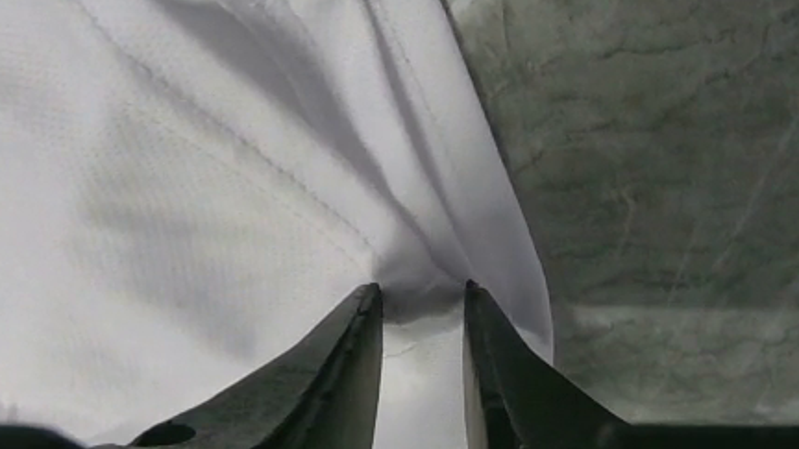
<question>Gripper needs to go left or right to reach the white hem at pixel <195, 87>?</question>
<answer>left</answer>
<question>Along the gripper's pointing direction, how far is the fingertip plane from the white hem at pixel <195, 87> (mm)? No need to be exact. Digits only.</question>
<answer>14</answer>
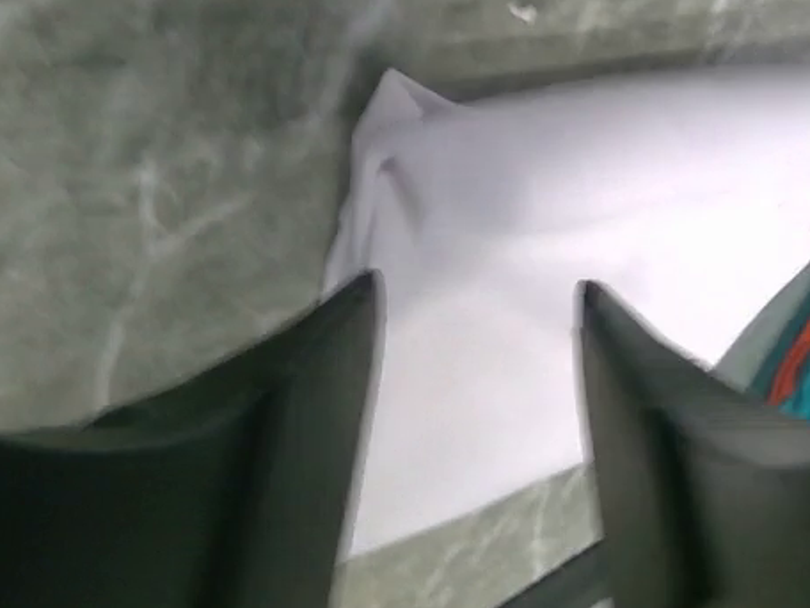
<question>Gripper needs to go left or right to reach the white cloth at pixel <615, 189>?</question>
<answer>right</answer>
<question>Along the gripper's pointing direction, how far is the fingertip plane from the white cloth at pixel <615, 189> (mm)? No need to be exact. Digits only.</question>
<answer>72</answer>
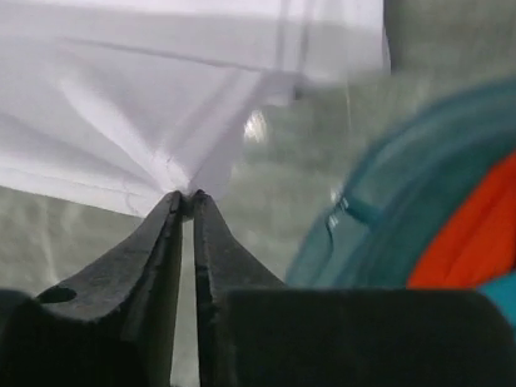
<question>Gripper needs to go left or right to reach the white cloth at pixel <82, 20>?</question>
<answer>left</answer>
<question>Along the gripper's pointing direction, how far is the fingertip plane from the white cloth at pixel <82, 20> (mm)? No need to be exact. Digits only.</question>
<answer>150</answer>
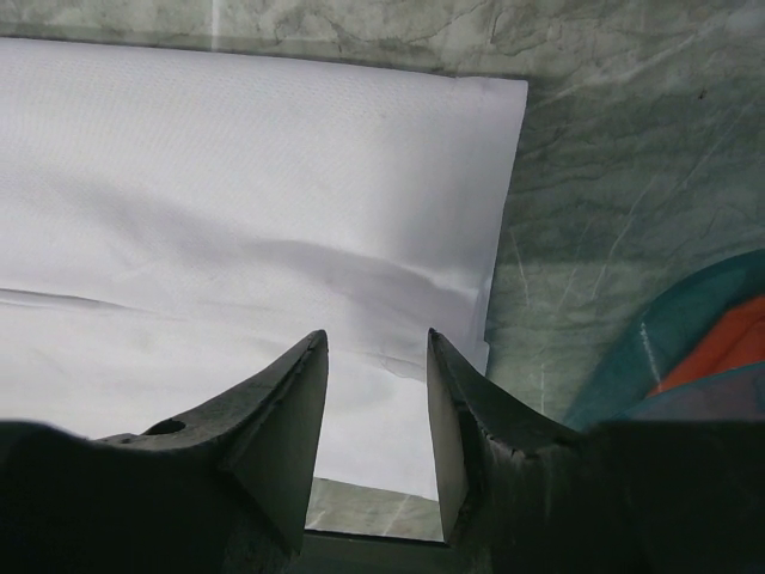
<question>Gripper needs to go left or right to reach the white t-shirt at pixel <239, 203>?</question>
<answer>left</answer>
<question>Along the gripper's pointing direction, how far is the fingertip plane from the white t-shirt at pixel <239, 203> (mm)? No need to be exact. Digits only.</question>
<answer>50</answer>
